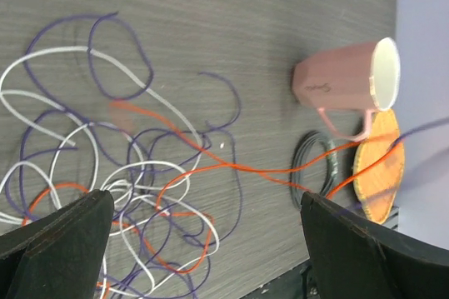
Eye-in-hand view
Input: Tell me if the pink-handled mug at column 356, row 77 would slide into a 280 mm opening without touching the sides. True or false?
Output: true
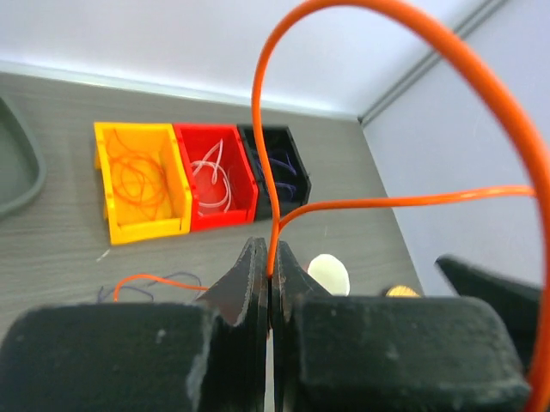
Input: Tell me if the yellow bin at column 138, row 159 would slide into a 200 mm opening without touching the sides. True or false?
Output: true
